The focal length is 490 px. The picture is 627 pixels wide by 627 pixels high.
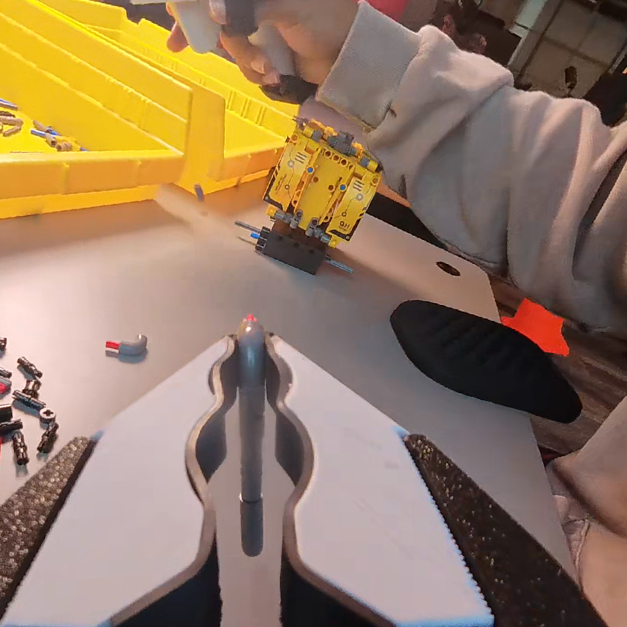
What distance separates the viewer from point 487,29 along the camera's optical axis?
5606mm

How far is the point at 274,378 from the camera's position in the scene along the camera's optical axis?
0.12m

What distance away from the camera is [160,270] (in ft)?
1.27

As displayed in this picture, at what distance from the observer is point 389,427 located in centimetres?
9.9

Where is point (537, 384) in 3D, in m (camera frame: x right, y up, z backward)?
(0.189, -0.071, -0.447)

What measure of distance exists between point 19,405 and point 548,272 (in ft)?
1.37

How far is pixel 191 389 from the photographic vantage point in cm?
10.7

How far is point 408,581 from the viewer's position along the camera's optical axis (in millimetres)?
66

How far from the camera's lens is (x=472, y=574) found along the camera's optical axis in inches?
2.67

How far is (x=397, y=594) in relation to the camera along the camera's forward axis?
0.06 m

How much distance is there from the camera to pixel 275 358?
125 millimetres

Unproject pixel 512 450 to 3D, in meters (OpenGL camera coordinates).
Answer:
(0.146, -0.111, -0.376)

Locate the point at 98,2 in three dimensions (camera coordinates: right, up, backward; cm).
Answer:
(-27.9, 37.6, -67.3)
